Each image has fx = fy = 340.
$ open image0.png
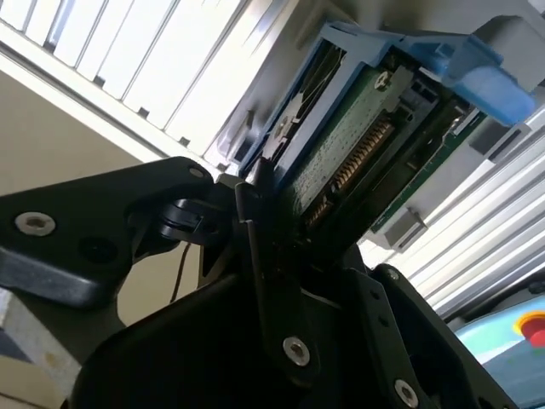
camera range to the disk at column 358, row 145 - 0.10 m
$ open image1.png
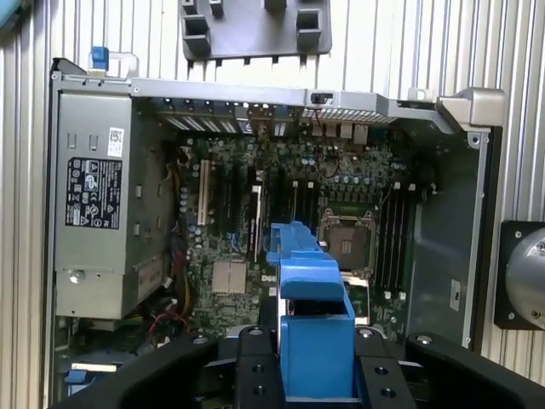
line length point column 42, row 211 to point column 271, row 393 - 0.53 m
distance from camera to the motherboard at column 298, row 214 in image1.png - 0.46 m
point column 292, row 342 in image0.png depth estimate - 0.07 m
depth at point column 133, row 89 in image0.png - 0.28 m
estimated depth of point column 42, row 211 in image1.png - 0.49 m
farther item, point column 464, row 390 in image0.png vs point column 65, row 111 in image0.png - point column 65, row 111 in image0.png
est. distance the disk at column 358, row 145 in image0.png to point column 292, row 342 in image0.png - 0.06 m
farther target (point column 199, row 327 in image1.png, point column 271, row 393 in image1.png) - point column 199, row 327 in image1.png
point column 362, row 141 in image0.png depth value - 0.10 m
